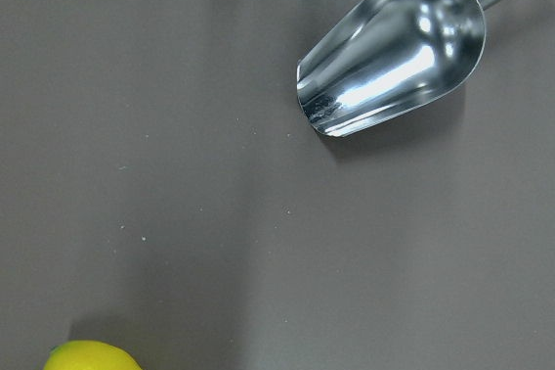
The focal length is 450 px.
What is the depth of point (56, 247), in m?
0.363
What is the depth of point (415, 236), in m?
0.365
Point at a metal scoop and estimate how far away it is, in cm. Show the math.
Location: (395, 58)
Opposite edges: (297, 90), (484, 10)
Span in pixels = sqrt((484 - 297)^2 + (90 - 10)^2) = 203 px
Actual span ≈ 14.9 cm
Distance from the camera = focal length * actual span / span in pixels = 450 * 14.9 / 203 = 33.0 cm
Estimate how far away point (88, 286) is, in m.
0.362
